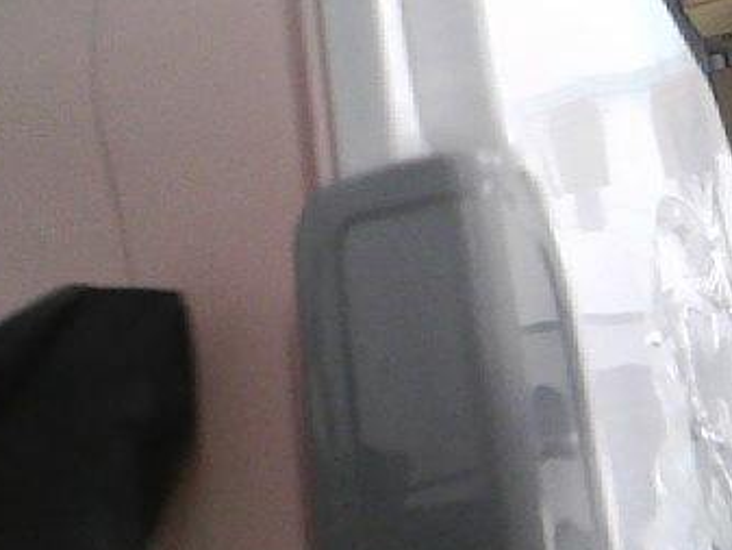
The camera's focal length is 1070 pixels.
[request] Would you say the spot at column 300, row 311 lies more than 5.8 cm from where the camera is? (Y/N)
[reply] Y
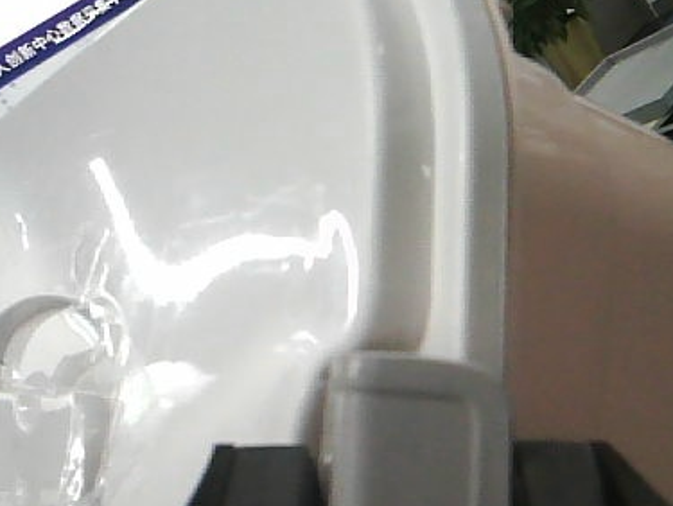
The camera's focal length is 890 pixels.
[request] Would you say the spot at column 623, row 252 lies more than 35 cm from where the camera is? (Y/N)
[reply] N
